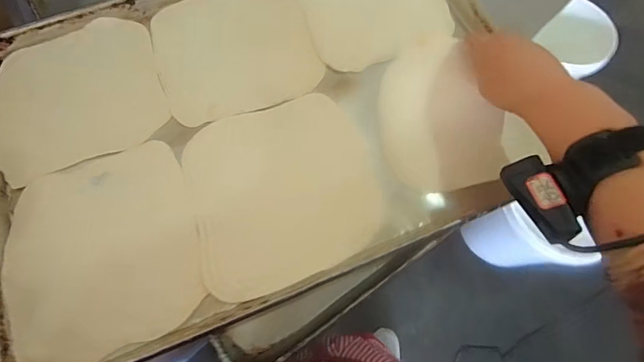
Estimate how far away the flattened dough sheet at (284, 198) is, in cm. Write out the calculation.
Opposite edges: (197, 222), (376, 169)
Real size: about 19.8 cm
Apparent size = sqrt((376 - 197)^2 + (222 - 169)^2) = 187 px
Focal length: about 390 px
Depth = focal length * real size / apparent size = 390 * 19.8 / 187 = 41.3 cm
